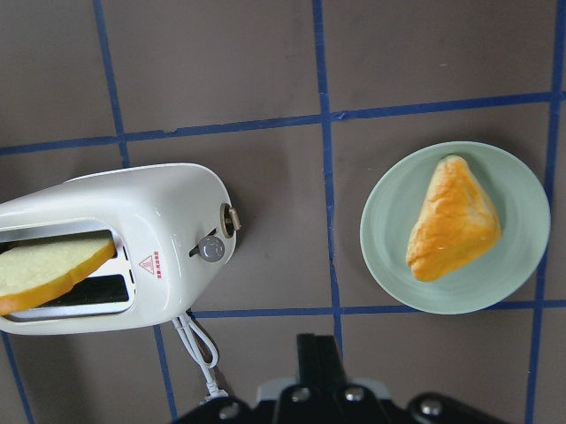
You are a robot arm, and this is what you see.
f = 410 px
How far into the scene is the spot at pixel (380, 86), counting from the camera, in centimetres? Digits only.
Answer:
44.0
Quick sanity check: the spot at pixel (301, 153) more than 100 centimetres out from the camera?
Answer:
No.
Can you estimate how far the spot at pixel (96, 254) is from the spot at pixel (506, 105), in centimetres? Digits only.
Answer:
42.6
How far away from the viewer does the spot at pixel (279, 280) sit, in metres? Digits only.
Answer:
0.517
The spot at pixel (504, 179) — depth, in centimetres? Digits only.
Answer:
44.1
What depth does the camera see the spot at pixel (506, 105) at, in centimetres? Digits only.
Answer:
43.0
